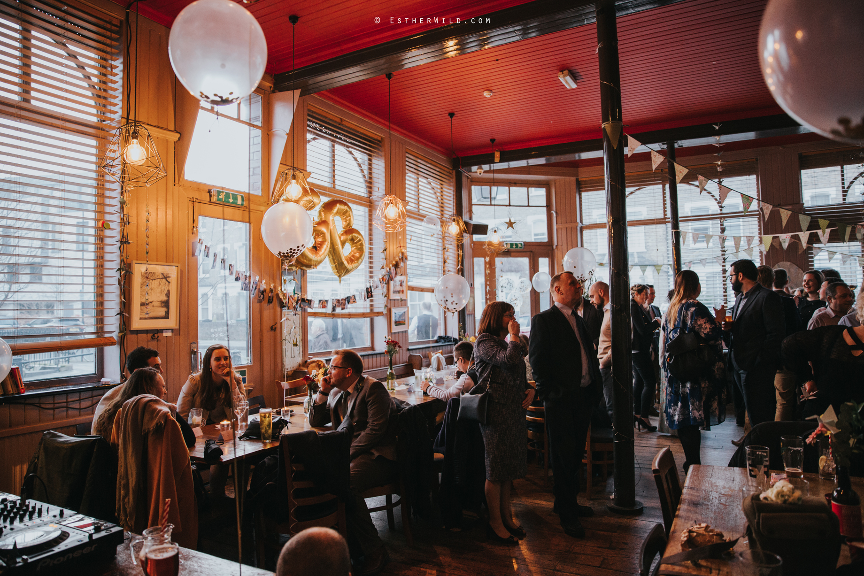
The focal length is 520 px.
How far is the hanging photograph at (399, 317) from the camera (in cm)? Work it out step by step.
Endpoints: (399, 307), (399, 331)
Actual size ≈ 36.3 cm
Size in the image = 331 − 307 = 24 px
Distance from the camera = focal length × actual size / size in the image = 520 × 36.3 / 24 = 786.5 cm
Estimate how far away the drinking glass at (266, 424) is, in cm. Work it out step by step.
Endpoints: (265, 408), (265, 441)
Actual size ≈ 21.2 cm
Size in the image = 441 − 408 = 33 px
Distance from the camera = focal length × actual size / size in the image = 520 × 21.2 / 33 = 334.1 cm
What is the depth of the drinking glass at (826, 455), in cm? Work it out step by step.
Endpoints: (825, 435), (827, 479)
Actual size ≈ 17.8 cm
Size in the image = √((827 − 825)² + (479 − 435)²) = 44 px
Distance from the camera = focal length × actual size / size in the image = 520 × 17.8 / 44 = 210.4 cm
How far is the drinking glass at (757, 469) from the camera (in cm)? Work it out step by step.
Endpoints: (757, 445), (758, 492)
Actual size ≈ 17.7 cm
Size in the image = √((758 − 757)² + (492 − 445)²) = 47 px
Distance from the camera = focal length × actual size / size in the image = 520 × 17.7 / 47 = 195.8 cm
